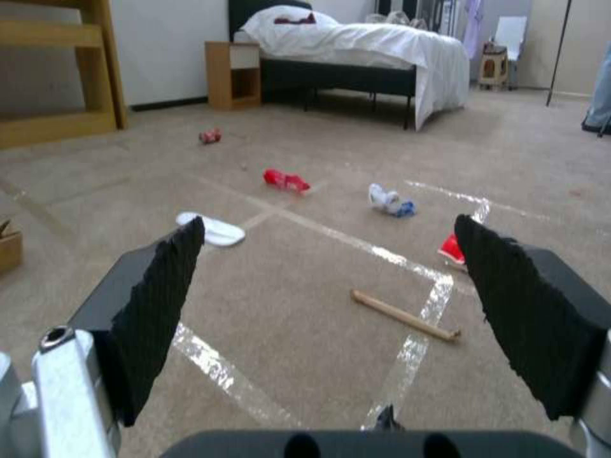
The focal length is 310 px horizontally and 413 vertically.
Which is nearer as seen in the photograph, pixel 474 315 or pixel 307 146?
pixel 474 315

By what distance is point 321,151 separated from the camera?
182.2 cm

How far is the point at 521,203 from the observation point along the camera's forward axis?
1289 mm

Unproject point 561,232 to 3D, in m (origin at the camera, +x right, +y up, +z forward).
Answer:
(0.902, -0.010, 1.090)

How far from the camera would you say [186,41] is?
9.374 feet

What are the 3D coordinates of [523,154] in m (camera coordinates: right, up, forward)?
(1.357, 0.351, 1.931)

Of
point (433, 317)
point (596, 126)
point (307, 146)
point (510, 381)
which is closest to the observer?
point (510, 381)

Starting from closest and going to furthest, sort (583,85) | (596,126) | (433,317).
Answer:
(433,317) < (596,126) < (583,85)

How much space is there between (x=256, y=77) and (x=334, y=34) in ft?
2.687

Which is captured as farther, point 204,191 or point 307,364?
point 204,191

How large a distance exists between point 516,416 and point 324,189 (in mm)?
929

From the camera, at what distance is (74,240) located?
3.080 ft

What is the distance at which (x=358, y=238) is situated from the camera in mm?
1005

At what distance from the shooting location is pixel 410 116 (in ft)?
8.517

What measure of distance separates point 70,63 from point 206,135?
121.3cm

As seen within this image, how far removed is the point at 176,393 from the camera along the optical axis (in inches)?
21.35

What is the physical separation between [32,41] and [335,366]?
84.35 inches

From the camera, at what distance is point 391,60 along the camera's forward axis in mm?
2349

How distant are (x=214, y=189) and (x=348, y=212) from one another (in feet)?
1.882

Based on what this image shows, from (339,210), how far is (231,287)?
0.525 meters

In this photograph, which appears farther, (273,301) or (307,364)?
(273,301)

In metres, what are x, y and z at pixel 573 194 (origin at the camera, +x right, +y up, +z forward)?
(1.201, 0.116, 1.391)

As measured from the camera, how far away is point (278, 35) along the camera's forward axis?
2899 mm
